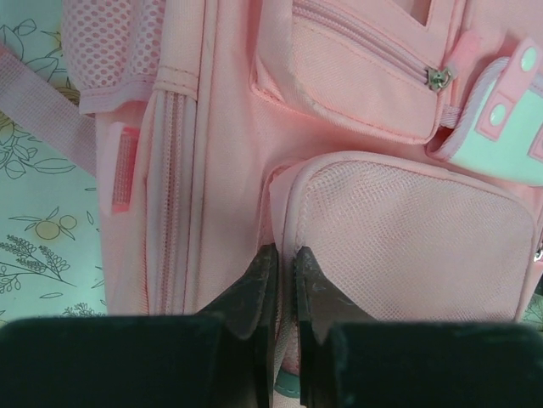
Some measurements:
The camera sees the spot at (53, 299) at a depth of two hundred seventeen millimetres.
From the viewpoint of this photo, the spot at (27, 40) is one hundred ninety-five millimetres away.
The straight-line distance between the spot at (506, 173) and the spot at (120, 22) is two hundred seven millimetres.
Measured from the camera, the spot at (439, 93) is one hundred seventy-four millimetres away.
Taking depth into account, the spot at (277, 282) and the spot at (226, 60) are eighty millimetres apart.
Straight-line distance, the spot at (27, 40) to the spot at (53, 299): one hundred forty-one millimetres.
The range from the camera to the spot at (120, 22) is one hundred thirty-seven millimetres.
